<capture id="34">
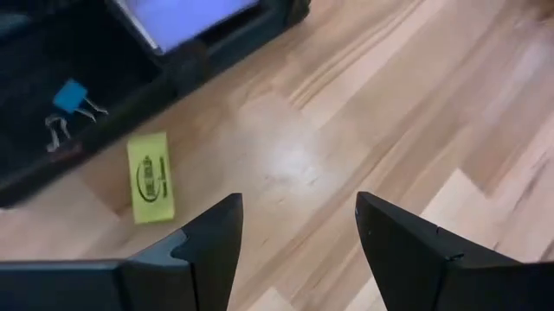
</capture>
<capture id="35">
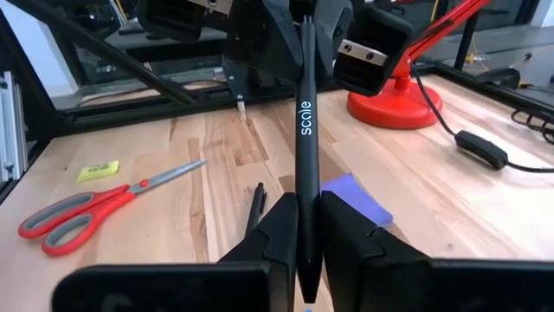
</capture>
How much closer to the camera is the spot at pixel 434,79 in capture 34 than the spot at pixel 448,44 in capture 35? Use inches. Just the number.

127.1

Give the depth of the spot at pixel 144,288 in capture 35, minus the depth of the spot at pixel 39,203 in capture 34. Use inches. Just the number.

-4.5

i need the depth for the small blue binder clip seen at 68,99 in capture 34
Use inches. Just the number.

6.0

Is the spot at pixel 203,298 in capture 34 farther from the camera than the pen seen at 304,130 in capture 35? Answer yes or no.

No.

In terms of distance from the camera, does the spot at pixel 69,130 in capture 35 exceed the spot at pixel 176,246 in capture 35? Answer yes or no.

Yes.

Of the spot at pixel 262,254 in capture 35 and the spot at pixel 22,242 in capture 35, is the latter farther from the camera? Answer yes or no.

Yes.

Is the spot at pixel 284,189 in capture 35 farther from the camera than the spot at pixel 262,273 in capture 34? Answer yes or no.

Yes.

